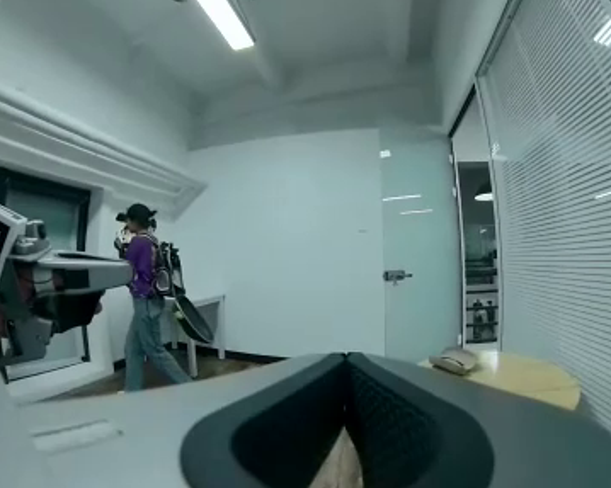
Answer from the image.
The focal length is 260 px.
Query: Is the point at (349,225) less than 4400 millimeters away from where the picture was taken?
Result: yes
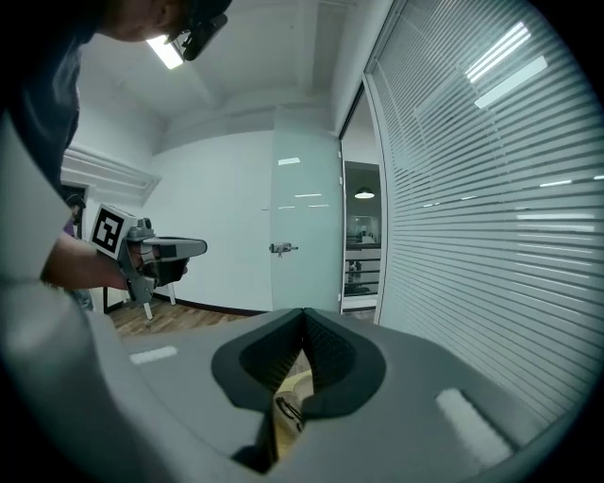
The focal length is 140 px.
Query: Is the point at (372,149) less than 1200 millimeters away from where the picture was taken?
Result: no
